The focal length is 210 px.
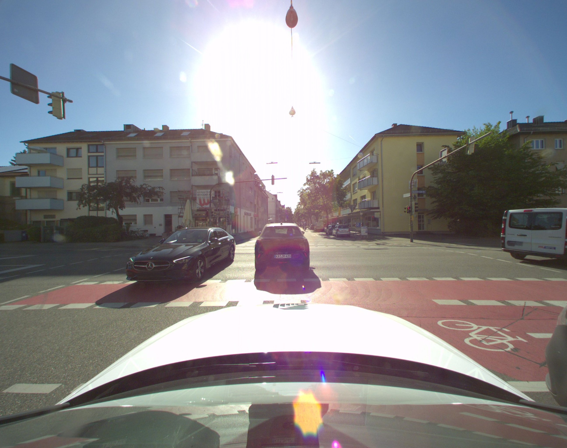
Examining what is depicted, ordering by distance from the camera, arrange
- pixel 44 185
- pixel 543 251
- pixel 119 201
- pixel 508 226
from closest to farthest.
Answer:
pixel 543 251 → pixel 508 226 → pixel 119 201 → pixel 44 185

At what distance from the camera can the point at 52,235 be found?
65.4ft

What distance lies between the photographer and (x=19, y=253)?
42.7ft

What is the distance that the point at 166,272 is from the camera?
5.66 meters

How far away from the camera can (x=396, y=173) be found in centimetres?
2588

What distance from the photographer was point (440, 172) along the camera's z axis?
21.9m

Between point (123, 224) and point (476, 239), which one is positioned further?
point (123, 224)

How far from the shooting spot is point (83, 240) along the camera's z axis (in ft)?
64.7

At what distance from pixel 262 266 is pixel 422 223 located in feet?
84.1

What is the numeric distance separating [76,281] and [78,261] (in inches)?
181

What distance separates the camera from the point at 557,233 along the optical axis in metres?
6.80

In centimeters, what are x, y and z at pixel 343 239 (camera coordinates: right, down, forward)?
(573, 166, 2158)

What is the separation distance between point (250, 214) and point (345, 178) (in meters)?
23.1

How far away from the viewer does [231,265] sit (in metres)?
7.69

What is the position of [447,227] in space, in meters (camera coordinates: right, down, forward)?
(19.36, 0.55, 25.63)

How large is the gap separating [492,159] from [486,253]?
14364 mm

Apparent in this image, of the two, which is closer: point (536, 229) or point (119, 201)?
point (536, 229)

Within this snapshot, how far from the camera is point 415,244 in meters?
15.4

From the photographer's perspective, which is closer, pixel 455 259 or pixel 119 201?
pixel 455 259

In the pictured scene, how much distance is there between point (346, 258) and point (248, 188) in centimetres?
3078

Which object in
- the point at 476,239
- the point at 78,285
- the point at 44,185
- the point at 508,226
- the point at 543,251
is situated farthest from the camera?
the point at 44,185

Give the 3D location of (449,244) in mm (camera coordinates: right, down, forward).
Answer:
(10937, 1476, 14353)

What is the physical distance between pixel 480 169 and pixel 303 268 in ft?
70.9
